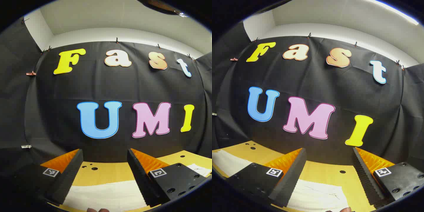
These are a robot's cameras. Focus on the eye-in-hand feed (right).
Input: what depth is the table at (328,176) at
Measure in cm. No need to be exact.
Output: Roughly 49 centimeters.
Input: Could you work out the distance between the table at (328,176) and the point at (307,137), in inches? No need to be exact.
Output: Just about 15 inches.
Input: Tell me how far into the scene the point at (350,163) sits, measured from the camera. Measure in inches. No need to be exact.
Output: Roughly 26 inches from the viewpoint.
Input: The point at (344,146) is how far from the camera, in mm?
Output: I'd say 650 millimeters.
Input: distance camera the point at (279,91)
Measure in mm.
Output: The camera is 635 millimeters from the point at (279,91).
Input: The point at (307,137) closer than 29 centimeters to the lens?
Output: no
